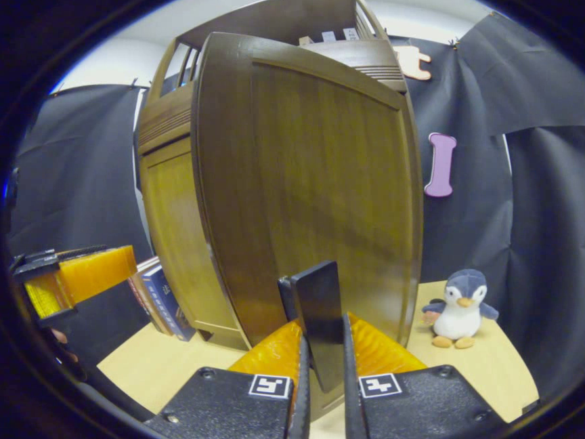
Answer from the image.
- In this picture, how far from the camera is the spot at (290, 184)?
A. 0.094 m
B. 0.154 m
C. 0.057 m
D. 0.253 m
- B
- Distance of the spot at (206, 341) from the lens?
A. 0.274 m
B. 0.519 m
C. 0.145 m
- B
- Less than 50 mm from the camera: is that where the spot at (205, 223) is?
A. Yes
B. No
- B
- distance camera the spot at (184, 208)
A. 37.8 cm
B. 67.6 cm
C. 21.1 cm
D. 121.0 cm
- A
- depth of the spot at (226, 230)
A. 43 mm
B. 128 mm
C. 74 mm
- B
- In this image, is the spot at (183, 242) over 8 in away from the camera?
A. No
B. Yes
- B
